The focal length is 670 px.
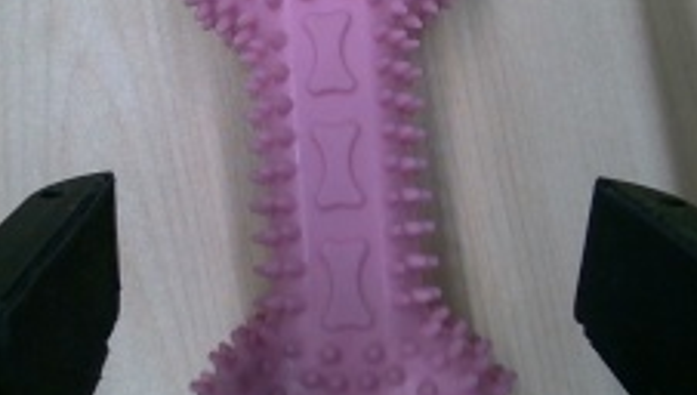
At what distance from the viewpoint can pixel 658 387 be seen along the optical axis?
0.087 m

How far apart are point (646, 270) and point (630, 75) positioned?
0.245ft

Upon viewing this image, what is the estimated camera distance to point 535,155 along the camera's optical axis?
0.488 ft

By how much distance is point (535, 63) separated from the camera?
15.0cm

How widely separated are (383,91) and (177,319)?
6.8 cm

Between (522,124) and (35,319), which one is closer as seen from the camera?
(35,319)

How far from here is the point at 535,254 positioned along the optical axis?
0.484 feet

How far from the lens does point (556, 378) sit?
146mm

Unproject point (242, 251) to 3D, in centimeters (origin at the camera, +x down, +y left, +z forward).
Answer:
(1.2, 2.4, 14.7)

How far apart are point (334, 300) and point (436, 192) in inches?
1.62

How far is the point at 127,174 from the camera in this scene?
0.147m

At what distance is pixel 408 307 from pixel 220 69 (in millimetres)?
69

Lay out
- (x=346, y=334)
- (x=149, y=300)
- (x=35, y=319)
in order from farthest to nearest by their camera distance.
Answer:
(x=149, y=300) > (x=346, y=334) > (x=35, y=319)

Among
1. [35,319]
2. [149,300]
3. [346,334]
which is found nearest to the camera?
[35,319]

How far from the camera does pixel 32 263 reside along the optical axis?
71 millimetres

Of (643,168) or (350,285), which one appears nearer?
(350,285)

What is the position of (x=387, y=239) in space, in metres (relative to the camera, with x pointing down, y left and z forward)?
(0.007, -0.006, 0.120)

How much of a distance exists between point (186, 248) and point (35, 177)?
0.039 m

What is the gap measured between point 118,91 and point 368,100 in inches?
2.46

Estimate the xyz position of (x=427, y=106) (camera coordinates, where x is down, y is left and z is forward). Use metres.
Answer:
(-0.020, -0.017, 0.149)

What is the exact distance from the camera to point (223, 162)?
0.148m

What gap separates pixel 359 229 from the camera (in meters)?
0.120

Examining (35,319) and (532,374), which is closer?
(35,319)
